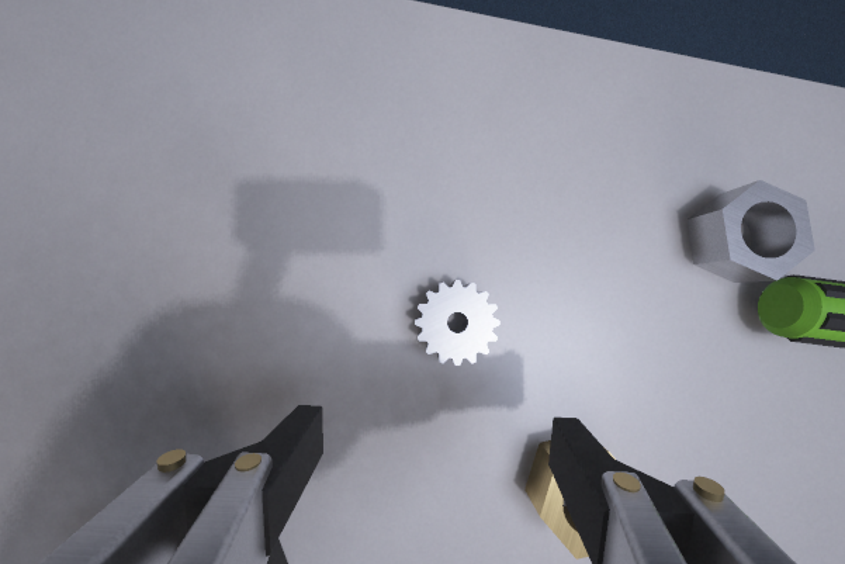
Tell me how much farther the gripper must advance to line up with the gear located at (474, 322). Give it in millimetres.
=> That'd be 34 mm.
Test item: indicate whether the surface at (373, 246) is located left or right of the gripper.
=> Left!
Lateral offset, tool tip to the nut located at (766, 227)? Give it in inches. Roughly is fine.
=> Approximately 5 in right.
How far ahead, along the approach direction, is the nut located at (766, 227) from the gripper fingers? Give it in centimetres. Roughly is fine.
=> That'd be 6 cm.
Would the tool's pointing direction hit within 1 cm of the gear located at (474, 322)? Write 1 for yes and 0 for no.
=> 0
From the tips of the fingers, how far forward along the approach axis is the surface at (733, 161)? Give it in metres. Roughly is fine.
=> The surface at (733, 161): 0.07 m.
